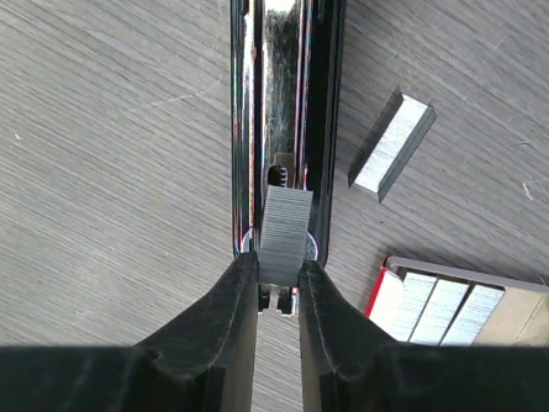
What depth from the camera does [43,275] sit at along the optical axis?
8.33 inches

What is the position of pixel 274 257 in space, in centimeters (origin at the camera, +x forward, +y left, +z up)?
(13.7, 0.0, -1.4)

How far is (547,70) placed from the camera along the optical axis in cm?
14.6

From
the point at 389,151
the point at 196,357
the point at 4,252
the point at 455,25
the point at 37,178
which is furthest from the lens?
the point at 4,252

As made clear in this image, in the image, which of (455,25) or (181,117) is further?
(181,117)

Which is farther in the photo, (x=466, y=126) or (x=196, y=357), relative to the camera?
(x=466, y=126)

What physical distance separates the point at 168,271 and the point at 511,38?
0.499 feet

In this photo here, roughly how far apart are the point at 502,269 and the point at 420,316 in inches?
1.46

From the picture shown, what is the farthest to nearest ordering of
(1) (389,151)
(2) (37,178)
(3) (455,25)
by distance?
(2) (37,178) > (1) (389,151) > (3) (455,25)

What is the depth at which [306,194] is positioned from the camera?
5.27 inches

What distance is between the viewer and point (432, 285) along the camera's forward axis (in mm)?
184

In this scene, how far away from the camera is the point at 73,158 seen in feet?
0.589

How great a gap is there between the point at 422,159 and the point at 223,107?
0.231 ft

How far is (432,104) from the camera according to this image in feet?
0.511

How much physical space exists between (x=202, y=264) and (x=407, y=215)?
0.276 feet

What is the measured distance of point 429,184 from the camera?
0.171 m

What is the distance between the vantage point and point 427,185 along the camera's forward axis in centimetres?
17.1

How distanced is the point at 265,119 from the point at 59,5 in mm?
78

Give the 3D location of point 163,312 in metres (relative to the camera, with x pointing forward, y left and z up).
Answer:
(0.216, 0.049, -0.048)

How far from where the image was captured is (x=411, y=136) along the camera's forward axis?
0.526 ft

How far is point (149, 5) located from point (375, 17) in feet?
0.226

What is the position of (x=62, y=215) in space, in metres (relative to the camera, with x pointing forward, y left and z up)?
(0.194, 0.084, -0.004)

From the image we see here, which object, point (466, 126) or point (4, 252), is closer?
point (466, 126)
